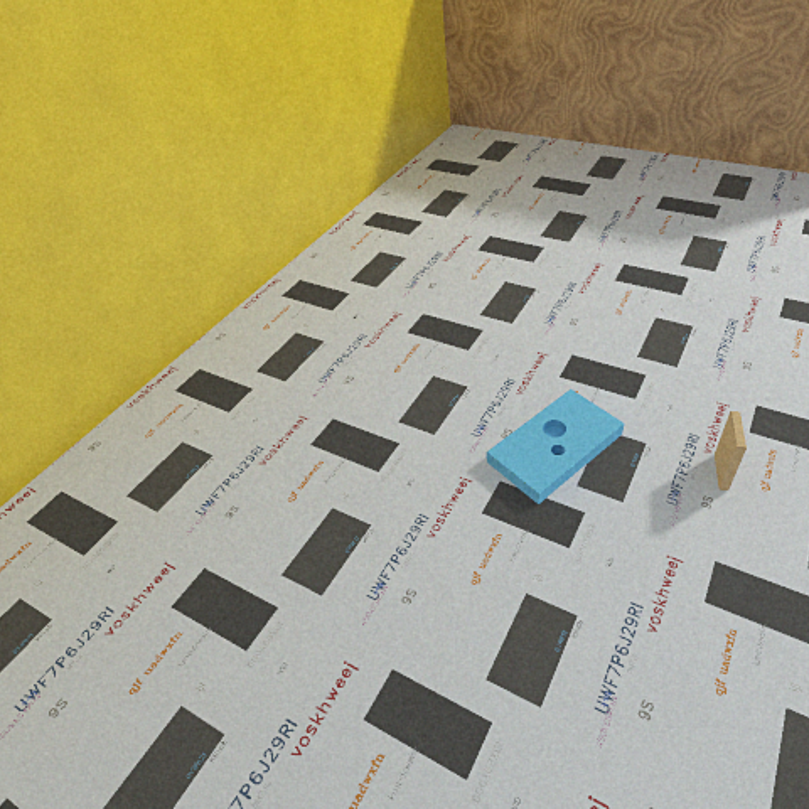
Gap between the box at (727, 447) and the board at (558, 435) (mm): 93
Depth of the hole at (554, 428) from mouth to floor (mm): 11
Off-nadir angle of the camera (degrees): 45
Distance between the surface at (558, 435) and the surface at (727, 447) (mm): 165
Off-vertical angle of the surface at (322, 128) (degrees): 0
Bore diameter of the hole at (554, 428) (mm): 25
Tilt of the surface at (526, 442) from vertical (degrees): 90
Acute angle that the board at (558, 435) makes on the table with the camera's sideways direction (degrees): 38
